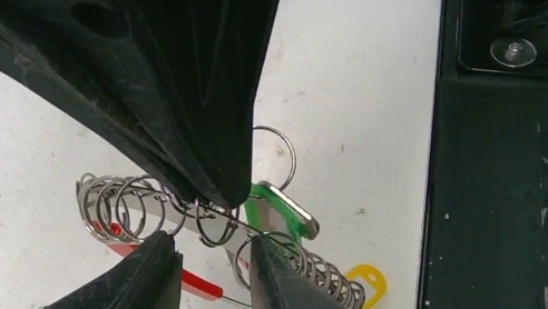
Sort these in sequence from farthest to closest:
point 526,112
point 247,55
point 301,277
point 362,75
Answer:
point 362,75 → point 526,112 → point 247,55 → point 301,277

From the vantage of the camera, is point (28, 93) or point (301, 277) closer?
point (301, 277)

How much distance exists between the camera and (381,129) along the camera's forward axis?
0.347 metres

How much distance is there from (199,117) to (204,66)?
1.1 centimetres

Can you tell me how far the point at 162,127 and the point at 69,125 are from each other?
30.5cm

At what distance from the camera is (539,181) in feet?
1.035

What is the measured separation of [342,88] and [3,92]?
0.283 m

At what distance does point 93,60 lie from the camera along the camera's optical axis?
0.267 feet

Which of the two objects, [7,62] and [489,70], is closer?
[7,62]

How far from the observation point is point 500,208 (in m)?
0.307

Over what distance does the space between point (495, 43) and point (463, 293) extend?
19.5 centimetres

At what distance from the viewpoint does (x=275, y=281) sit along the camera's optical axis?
9.9cm

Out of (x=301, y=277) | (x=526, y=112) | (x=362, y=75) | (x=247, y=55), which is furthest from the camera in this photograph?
(x=362, y=75)

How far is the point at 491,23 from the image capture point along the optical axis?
0.387m

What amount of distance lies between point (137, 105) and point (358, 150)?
0.849ft

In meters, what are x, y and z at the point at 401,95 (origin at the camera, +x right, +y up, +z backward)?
(0.092, 0.043, -0.364)

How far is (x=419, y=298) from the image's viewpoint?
27.9cm

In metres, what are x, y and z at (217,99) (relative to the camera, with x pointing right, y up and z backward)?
(-0.013, 0.013, -0.114)

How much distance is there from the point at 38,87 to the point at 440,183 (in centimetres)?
27.4

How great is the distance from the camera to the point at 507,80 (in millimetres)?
362

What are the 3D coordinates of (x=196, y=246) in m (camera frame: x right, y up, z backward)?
(-0.050, -0.059, -0.305)

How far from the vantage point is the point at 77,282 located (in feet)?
0.969

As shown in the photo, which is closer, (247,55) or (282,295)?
(282,295)
